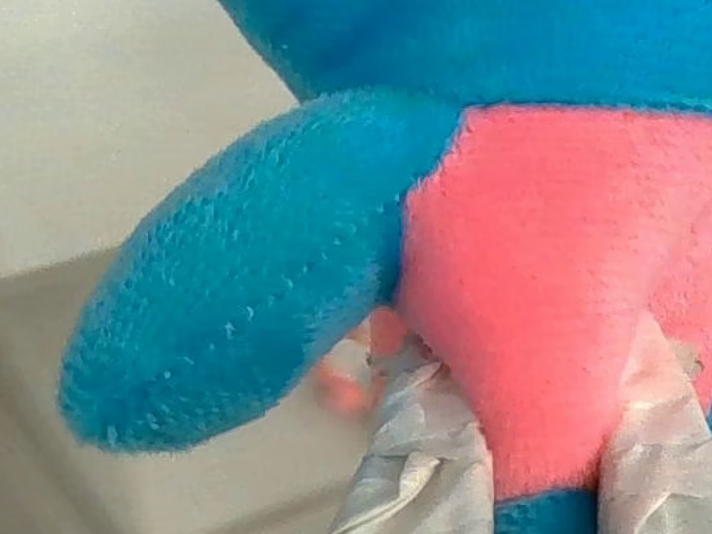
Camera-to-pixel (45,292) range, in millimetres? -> 510 mm
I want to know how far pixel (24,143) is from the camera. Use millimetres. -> 573 mm
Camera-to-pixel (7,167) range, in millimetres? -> 559 mm
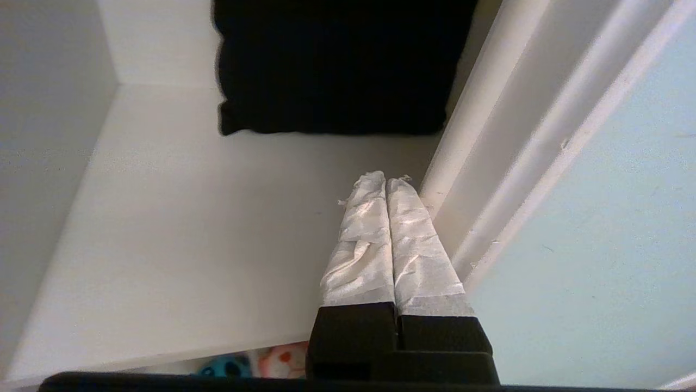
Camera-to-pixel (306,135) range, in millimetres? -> 618 mm
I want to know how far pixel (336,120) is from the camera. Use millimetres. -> 617 mm
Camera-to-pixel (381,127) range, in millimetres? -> 648 mm
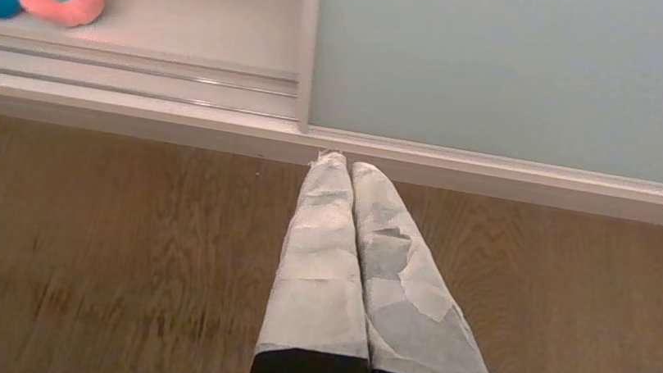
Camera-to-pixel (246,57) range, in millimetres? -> 770 mm
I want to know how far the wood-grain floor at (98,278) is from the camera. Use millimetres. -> 676 mm
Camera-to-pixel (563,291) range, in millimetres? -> 748 mm
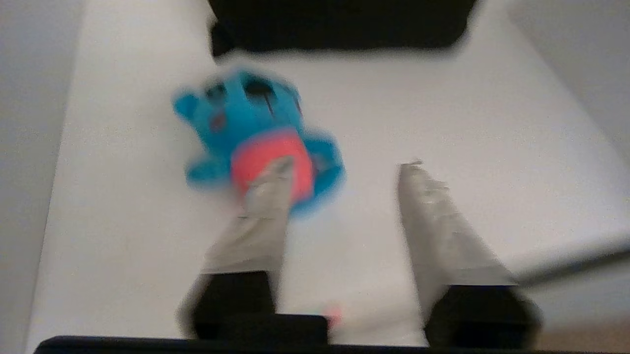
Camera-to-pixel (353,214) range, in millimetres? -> 375 mm
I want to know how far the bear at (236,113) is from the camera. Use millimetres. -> 360 mm
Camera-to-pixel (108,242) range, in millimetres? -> 306 mm
